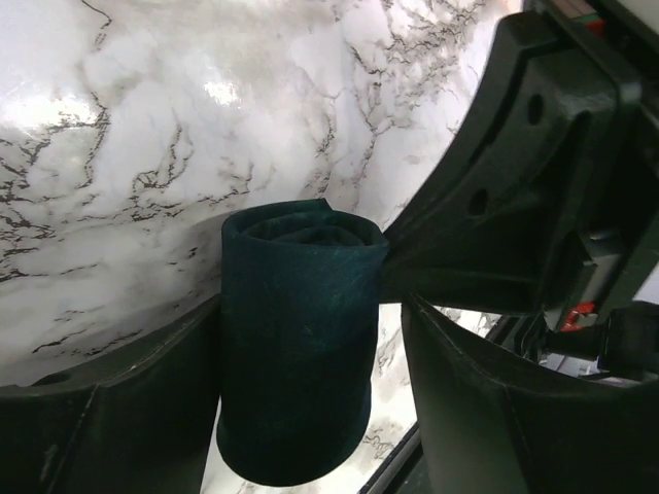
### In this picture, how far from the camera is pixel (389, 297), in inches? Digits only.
7.0

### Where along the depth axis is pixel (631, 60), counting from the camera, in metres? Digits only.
0.097

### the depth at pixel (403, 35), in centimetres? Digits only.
23.4

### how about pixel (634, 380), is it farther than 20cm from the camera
yep

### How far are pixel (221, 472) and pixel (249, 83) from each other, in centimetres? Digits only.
15.7

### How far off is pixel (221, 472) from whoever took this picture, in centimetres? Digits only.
16.4

